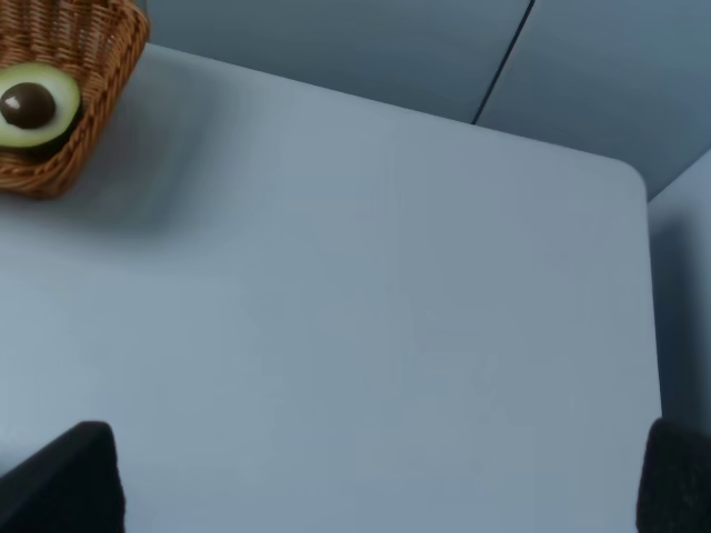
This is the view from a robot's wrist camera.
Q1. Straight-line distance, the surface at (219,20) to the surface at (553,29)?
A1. roughly 31.2 cm

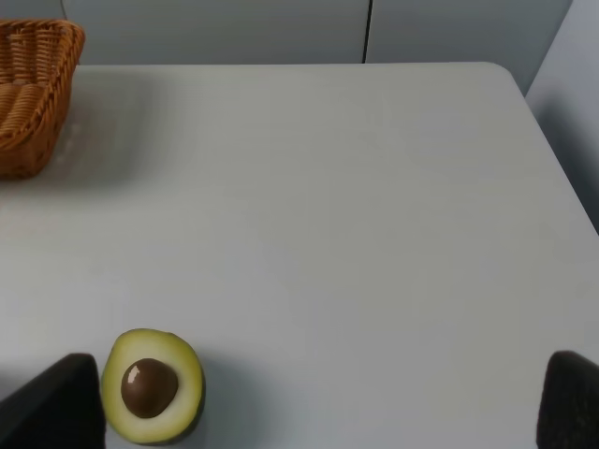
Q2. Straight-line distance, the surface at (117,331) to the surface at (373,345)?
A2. roughly 18.9 cm

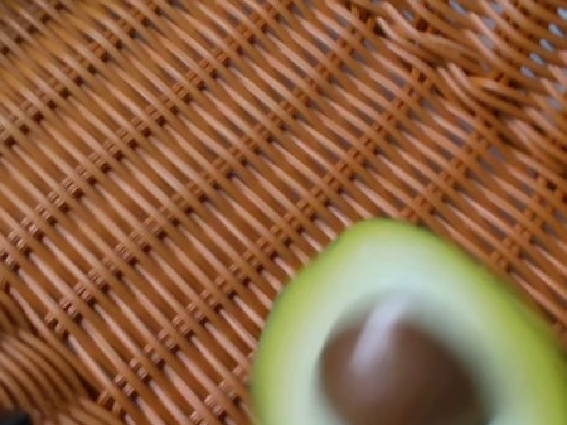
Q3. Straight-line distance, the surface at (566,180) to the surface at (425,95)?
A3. roughly 5.1 cm

